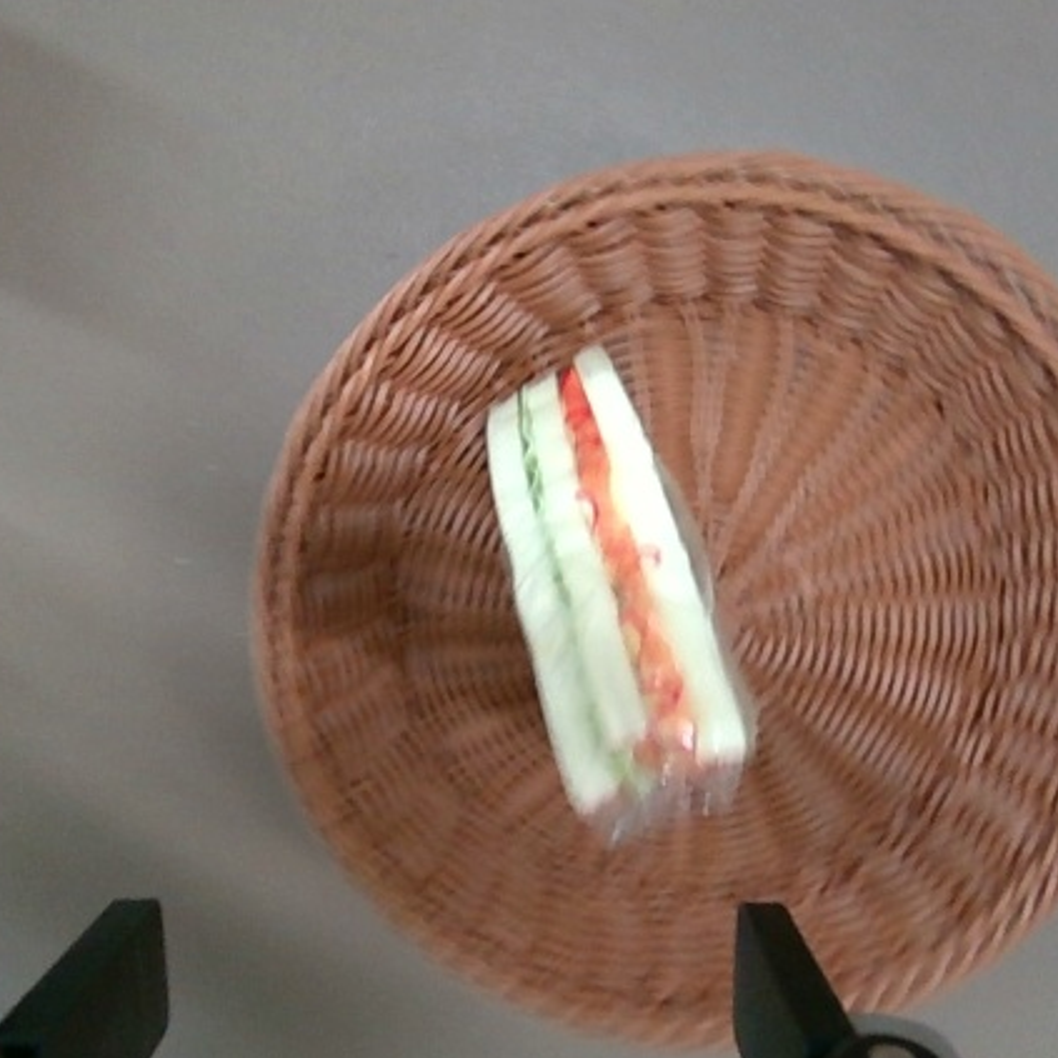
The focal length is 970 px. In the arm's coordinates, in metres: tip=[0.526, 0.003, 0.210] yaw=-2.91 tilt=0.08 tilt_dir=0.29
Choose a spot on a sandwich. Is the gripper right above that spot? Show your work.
Sandwich: pixel (611, 594)
Where the gripper would land: (536, 657)
Error right in the image ≈ 0.027 m
Error up in the image ≈ 0.037 m
Image right, in the arm's axes = (cos(yaw), sin(yaw)) = (cos(-2.91), sin(-2.91)) = (-0.973, -0.230)
Image up, in the arm's axes = (-sin(yaw), cos(yaw)) = (0.230, -0.973)
Move = error right × image right + error up × image up = 0.027 × (-0.973, -0.230) + 0.037 × (0.230, -0.973) = (-0.018, -0.042) m
Goal = tip + move = (0.526, 0.003) + (-0.018, -0.042) = (0.508, -0.039) m
Distance to move = √((-0.018)² + (-0.042)²) = 0.046 m
Lined up (within 0.02 m)? 0.046 ≥ 0.02, so no
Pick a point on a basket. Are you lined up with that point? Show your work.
Basket: pixel (924, 819)
Where the gripper would land: (536, 657)
Error right in the image ≈ 0.140 m
Error up in the image ≈ -0.056 m
Image right, in the arm's axes = (cos(yaw), sin(yaw)) = (cos(-2.91), sin(-2.91)) = (-0.973, -0.230)
Image up, in the arm's axes = (-sin(yaw), cos(yaw)) = (0.230, -0.973)
Move = error right × image right + error up × image up = 0.140 × (-0.973, -0.230) + (-0.056) × (0.230, -0.973) = (-0.149, 0.022) m
Goal = tip + move = (0.526, 0.003) + (-0.149, 0.022) = (0.377, 0.025) m
Distance to move = √((-0.149)² + 0.022²) = 0.151 m
Lined up (within 0.02 m)? 0.151 ≥ 0.02, so no
